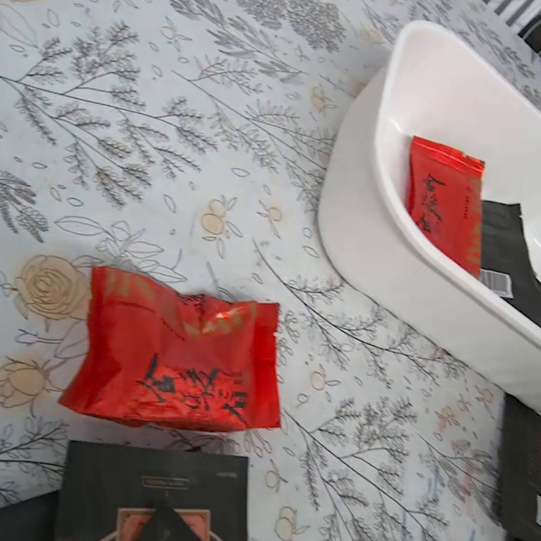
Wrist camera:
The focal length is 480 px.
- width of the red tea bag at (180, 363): 6 centimeters
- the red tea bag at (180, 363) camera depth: 19 centimeters
